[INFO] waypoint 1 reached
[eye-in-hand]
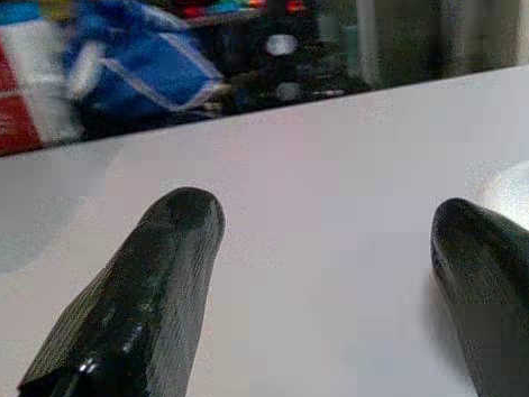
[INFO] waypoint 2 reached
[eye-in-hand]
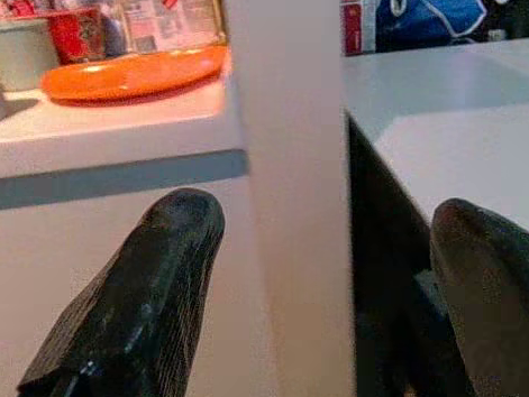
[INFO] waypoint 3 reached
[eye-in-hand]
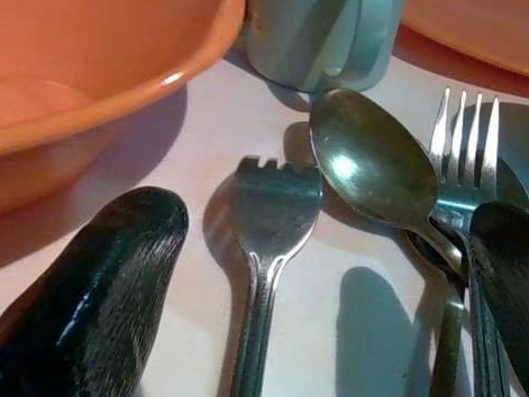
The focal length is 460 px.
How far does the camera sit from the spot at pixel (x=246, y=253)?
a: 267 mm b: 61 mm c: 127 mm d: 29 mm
c

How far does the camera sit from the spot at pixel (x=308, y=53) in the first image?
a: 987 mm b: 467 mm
a

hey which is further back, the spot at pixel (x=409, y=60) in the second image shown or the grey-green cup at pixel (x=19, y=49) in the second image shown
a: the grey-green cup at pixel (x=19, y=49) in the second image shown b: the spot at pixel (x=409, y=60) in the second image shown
b

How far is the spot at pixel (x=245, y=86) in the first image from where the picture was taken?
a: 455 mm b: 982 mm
b

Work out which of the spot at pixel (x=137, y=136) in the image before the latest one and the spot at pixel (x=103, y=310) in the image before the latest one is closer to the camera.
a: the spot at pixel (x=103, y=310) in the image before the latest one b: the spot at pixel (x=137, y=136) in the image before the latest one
a

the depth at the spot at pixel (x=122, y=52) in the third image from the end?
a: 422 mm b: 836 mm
b

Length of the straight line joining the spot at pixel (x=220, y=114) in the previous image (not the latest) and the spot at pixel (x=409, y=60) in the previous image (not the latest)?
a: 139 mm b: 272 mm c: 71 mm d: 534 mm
d

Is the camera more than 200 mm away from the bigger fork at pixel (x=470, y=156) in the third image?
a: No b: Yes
a

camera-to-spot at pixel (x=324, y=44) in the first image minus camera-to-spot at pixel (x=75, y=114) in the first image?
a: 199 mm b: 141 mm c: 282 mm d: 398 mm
b

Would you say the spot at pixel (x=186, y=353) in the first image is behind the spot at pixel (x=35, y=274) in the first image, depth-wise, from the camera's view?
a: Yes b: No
b

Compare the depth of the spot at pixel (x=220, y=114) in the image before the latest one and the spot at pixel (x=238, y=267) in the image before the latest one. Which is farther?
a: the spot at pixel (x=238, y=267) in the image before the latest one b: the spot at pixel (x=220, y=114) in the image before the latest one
a

